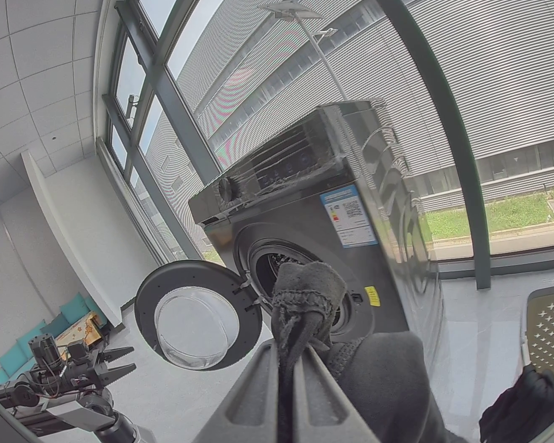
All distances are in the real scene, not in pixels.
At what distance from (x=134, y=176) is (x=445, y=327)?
13.262ft

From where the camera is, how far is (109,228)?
129.78 inches

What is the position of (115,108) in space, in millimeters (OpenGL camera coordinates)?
(-2201, 1552, -2384)

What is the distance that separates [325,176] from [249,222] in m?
0.26

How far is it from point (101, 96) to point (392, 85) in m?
3.51

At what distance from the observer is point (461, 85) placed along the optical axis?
0.54m

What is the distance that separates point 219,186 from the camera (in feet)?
1.74

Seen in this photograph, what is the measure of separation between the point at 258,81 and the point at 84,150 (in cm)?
400.1

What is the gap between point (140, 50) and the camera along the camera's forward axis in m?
1.34

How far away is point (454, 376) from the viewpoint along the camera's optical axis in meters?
0.48

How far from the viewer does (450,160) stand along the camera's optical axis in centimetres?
67.9

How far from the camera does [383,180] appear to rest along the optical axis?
0.39 meters

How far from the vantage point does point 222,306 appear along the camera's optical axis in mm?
699

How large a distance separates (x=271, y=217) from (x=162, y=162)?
2.31m

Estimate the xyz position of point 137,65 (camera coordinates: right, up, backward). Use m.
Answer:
(-1.362, 1.526, -1.640)

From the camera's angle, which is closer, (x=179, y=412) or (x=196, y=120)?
(x=179, y=412)

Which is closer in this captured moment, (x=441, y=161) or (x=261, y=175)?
(x=261, y=175)

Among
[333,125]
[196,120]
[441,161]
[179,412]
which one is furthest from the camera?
[196,120]

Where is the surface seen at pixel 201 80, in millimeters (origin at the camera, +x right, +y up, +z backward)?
(-532, 991, -1329)

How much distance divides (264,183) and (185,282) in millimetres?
458

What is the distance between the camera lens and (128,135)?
249.9cm

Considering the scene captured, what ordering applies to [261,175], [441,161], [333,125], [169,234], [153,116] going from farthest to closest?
[169,234], [153,116], [441,161], [261,175], [333,125]

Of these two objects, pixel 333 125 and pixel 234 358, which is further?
pixel 234 358
